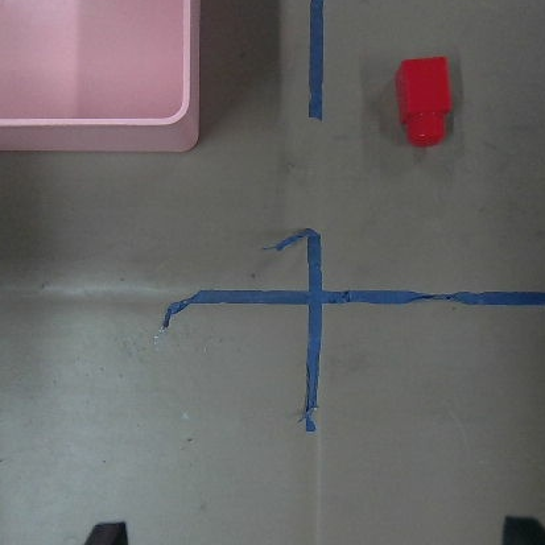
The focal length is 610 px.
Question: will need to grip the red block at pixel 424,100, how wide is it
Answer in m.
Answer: Looks like 0.036 m.

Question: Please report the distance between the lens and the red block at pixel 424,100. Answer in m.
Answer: Close to 0.429 m.

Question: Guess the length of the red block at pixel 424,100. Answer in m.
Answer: It comes to about 0.060 m.

